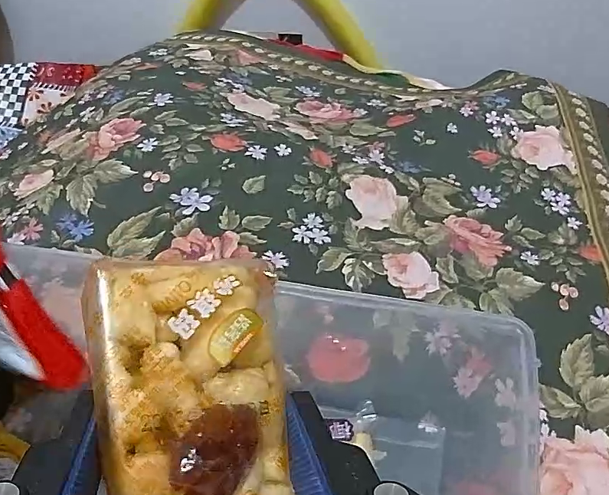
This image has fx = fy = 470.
What's the as-the-crow-flies distance from the dark floral blanket at 358,181 to the surface at 214,398?
A) 0.40 metres
B) 0.23 metres
C) 0.13 metres
B
Compute the depth of the dark floral blanket at 358,181 in camera coordinates.
A) 0.17 metres
B) 0.58 metres
C) 0.31 metres
D) 1.08 metres
C
How far does the surface at 284,75 lie from the point of view of this shot?
A) 0.84 metres
B) 0.51 metres
B
Looking at this photo, what's the depth of the surface at 211,23?
A) 1.74 metres
B) 1.22 metres
B
From where this photo was taken, how far away is the surface at 49,148?
A) 0.07 metres
B) 0.20 metres
C) 0.12 metres
D) 0.36 metres
D
How far does the camera sit from the surface at 37,189?
A) 0.28 metres
B) 0.56 metres
A
If you measured from the camera, would the surface at 214,398 or the surface at 497,179 be closer?
A) the surface at 497,179
B) the surface at 214,398
B
